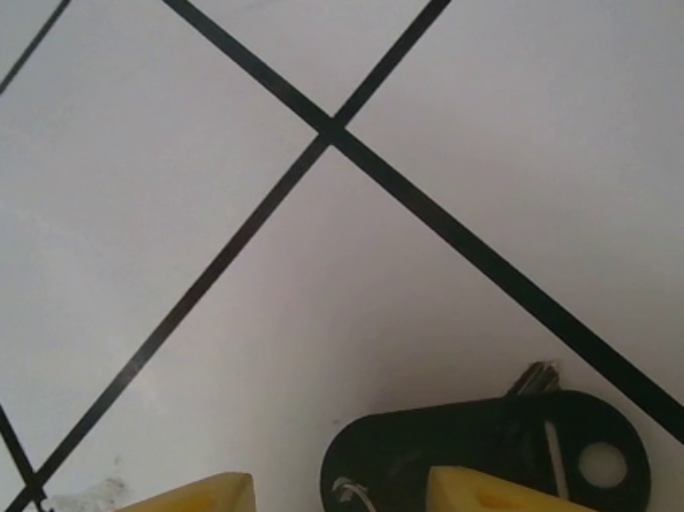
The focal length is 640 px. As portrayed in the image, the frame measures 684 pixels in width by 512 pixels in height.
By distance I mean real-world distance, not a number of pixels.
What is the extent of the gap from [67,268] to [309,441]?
0.08m

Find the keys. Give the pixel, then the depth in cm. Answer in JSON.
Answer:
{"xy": [458, 448], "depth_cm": 9.6}

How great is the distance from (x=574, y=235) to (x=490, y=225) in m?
0.01

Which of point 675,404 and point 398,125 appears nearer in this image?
point 675,404

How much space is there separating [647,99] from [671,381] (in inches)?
1.74

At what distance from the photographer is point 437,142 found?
0.12 metres

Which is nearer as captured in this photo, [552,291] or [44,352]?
[552,291]

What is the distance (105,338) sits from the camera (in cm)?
13.9

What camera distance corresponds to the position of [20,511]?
0.449 feet

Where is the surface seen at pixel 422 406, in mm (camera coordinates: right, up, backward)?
(13, -25, -105)

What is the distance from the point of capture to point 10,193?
0.545 ft

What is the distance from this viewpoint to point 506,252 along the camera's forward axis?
0.346 ft

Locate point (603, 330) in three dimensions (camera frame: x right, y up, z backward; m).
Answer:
(0.039, -0.011, -0.096)

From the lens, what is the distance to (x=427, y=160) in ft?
0.38

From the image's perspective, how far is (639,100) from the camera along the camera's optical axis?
10.2 centimetres

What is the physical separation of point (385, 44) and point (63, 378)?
0.328 ft

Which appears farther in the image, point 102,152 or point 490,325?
point 102,152

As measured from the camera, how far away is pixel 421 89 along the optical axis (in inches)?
4.73
